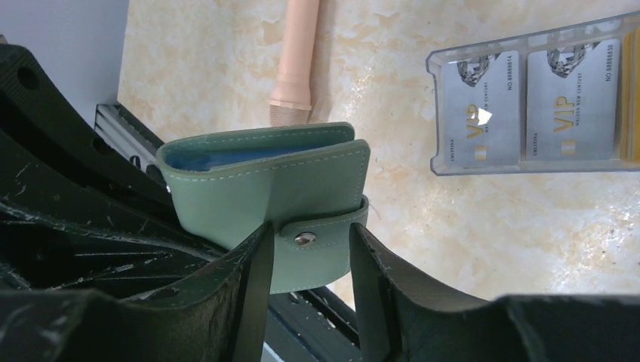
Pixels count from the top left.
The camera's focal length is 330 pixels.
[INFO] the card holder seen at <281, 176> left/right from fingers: 0.4 inches left.
